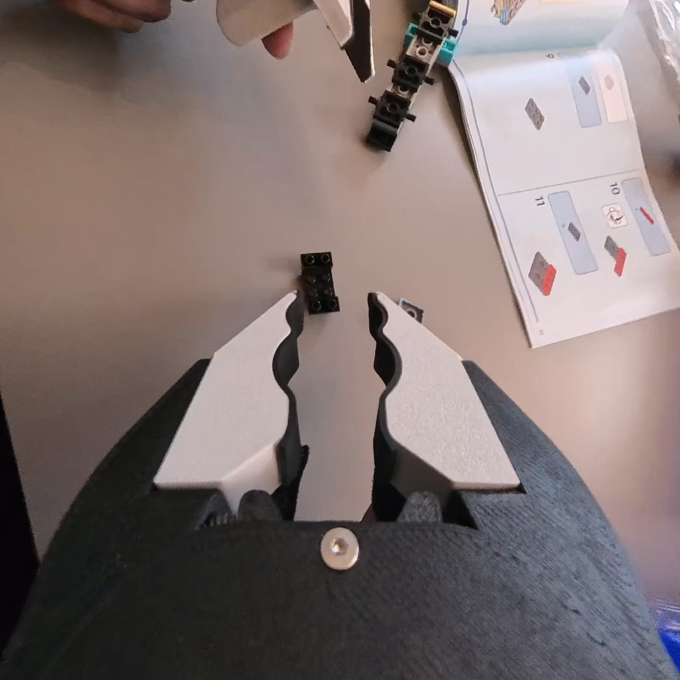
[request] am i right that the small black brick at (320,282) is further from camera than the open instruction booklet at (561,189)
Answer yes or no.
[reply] No
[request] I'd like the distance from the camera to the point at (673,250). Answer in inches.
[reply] 8.5 inches
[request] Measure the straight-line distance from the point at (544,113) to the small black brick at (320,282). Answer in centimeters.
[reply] 19.1 centimeters
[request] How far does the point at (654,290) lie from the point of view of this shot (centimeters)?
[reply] 21.0 centimeters
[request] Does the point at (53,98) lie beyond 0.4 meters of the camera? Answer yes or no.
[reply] No
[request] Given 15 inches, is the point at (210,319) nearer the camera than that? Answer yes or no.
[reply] Yes
